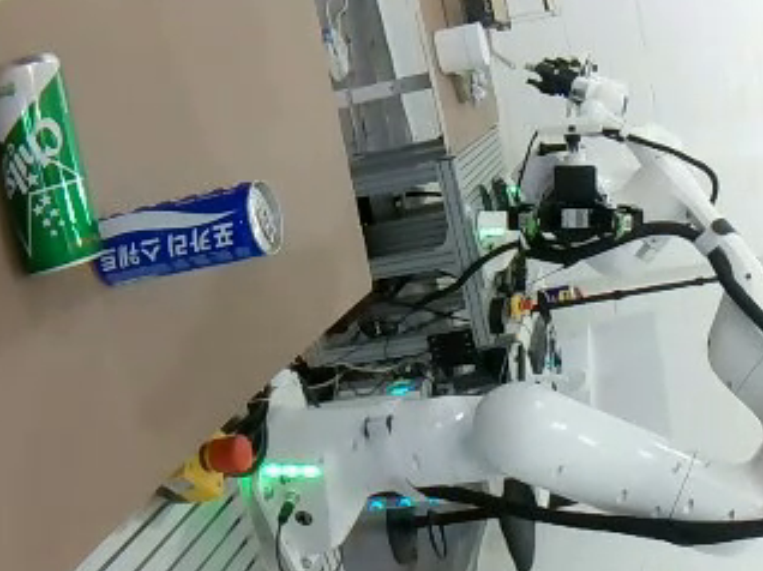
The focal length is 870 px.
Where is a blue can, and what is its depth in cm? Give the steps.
Location: (229, 224)
Edge pixels: (180, 200), (194, 268)
Apparent size = √((194 - 180)² + (268 - 200)²) = 69 px
True size ≈ 4.8 cm
Depth = focal length · true size / apparent size = 870 · 4.8 / 69 = 60.5 cm
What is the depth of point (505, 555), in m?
4.526
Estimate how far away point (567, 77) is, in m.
2.733
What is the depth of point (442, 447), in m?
1.026
